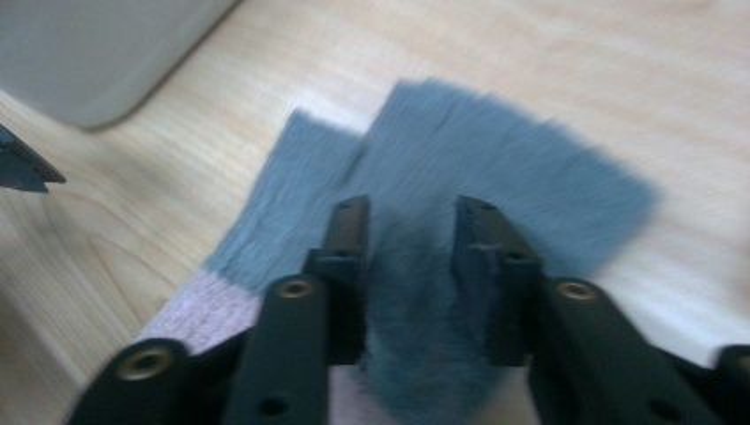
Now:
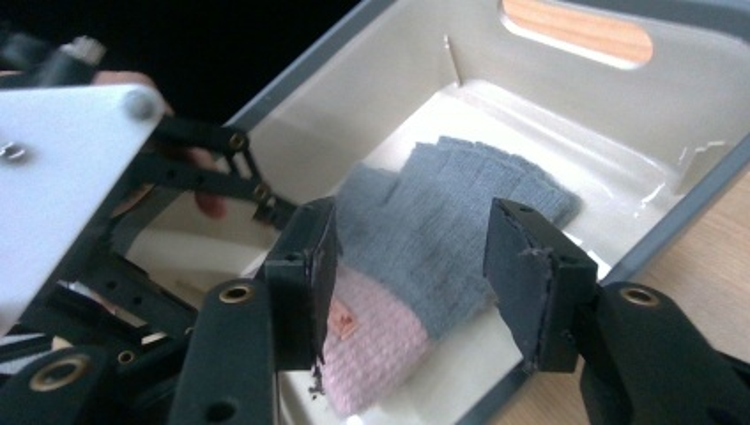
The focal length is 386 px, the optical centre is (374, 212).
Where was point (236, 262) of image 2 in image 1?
out of view
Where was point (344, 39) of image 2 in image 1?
out of view
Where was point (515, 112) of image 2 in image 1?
out of view
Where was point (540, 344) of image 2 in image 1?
on the gripper
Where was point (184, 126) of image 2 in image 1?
moved
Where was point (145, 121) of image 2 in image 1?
moved
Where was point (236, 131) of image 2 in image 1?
moved
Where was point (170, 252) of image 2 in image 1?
out of view
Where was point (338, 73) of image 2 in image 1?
out of view
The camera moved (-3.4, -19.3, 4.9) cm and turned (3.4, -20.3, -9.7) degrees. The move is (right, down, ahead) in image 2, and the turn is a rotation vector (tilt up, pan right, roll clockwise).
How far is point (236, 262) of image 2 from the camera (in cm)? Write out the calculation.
Match in image 1: out of view, so can't triangulate
Estimated depth ≈ 26.4 cm
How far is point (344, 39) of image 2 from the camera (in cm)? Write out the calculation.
Match in image 1: out of view, so can't triangulate
Estimated depth ≈ 22.7 cm
